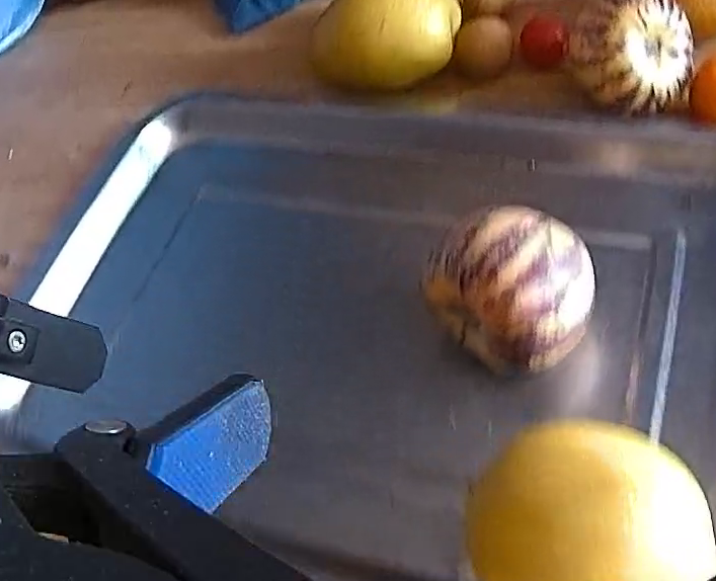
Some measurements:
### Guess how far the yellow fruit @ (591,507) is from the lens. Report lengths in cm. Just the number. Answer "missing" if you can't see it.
16.0

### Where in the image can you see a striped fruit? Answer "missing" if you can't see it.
(510,289)

